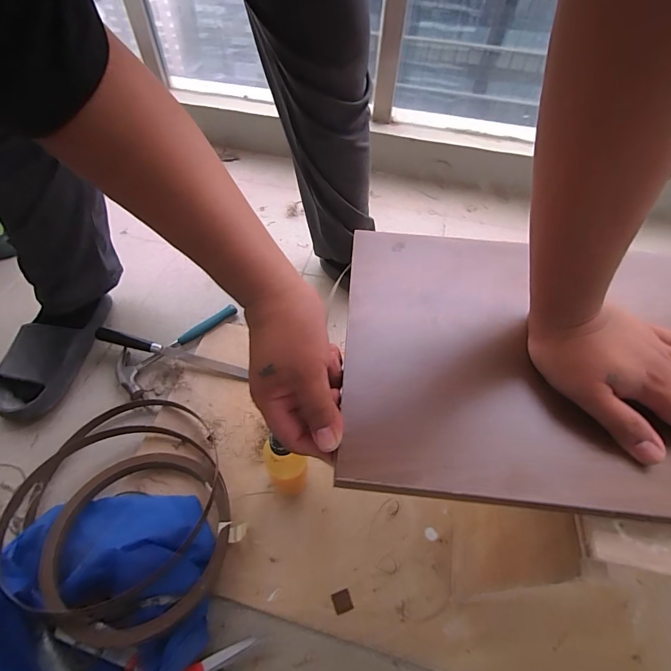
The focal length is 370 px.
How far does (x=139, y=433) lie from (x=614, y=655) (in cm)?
71.7

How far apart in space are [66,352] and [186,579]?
439 mm

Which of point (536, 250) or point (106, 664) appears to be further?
point (106, 664)

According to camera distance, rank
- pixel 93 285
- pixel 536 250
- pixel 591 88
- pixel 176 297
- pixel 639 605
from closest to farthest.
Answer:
pixel 591 88
pixel 536 250
pixel 639 605
pixel 93 285
pixel 176 297

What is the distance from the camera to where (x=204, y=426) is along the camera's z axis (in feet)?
1.977

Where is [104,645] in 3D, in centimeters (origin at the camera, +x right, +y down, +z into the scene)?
(-26.6, 35.4, 43.9)

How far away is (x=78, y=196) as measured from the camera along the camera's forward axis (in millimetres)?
561

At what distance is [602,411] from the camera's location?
0.922 ft

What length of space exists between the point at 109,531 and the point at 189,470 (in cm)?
13.2

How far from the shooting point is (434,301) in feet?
1.176

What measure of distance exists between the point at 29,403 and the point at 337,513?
53.7 cm

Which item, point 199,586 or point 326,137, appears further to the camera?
point 326,137

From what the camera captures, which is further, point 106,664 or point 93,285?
point 93,285

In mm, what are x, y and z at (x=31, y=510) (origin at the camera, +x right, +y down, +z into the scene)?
(-434, 247, 533)

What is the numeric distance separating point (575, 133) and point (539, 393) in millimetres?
195

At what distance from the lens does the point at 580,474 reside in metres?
0.277

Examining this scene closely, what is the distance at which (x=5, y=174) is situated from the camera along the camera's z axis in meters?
0.474

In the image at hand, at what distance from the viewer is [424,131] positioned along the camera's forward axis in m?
0.989

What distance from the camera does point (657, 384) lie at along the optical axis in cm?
28.0

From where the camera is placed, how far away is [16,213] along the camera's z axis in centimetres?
51.6

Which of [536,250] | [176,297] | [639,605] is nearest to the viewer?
[536,250]

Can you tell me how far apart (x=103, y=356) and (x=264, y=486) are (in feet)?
1.317

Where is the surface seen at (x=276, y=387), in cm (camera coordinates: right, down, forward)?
(-4.3, 3.7, 27.2)
